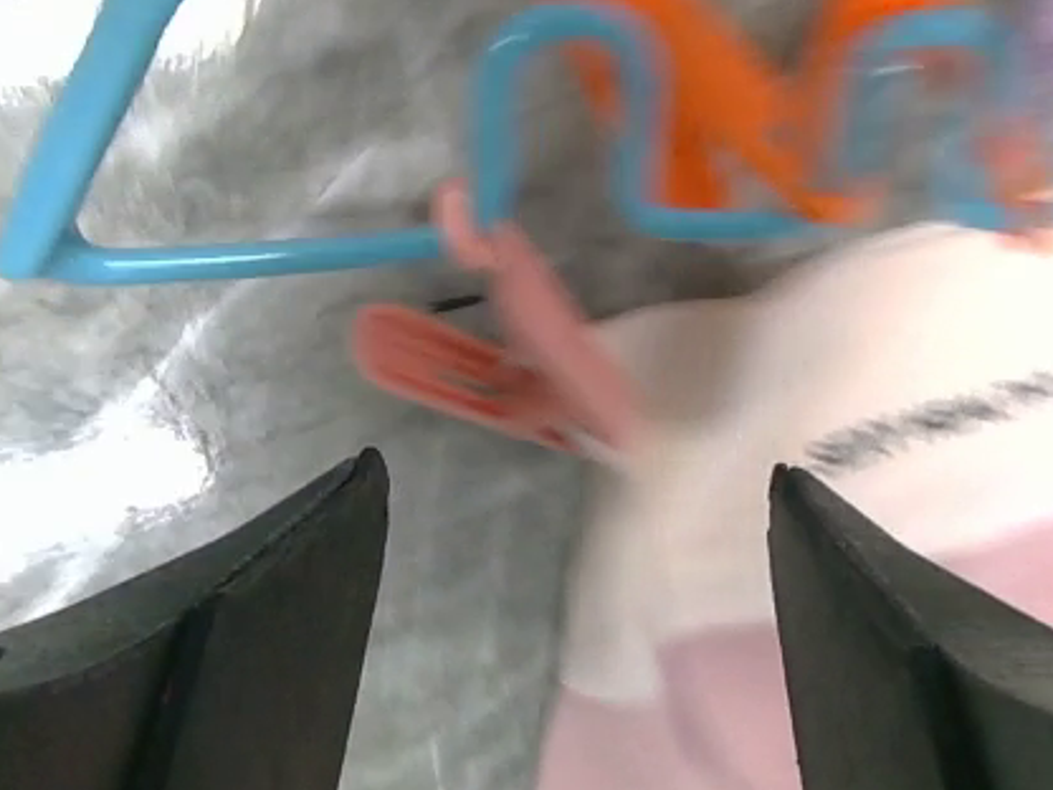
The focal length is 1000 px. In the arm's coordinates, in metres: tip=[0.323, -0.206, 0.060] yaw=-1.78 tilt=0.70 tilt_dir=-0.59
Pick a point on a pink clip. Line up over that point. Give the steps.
Pink clip: at (550, 391)
Going straight down, the gripper lands at: (531, 421)
Gap right in the image: about 0.003 m
Gap up in the image: about 0.007 m
Image right, in the arm's axes = (cos(yaw), sin(yaw)) = (cos(-1.78), sin(-1.78)) = (-0.208, -0.978)
Image up, in the arm's axes = (-sin(yaw), cos(yaw)) = (0.978, -0.208)
Move = gap right * image right + gap up * image up = 0.003 * (-0.208, -0.978) + 0.007 * (0.978, -0.208) = (0.006, -0.004) m
New position = tip + move = (0.323, -0.206) + (0.006, -0.004) = (0.329, -0.210) m
Distance to move = sqrt(0.006^2 + (-0.004)^2) = 0.007 m
Lined up before the move (within 0.02 m)? 0.007 < 0.02, so yes
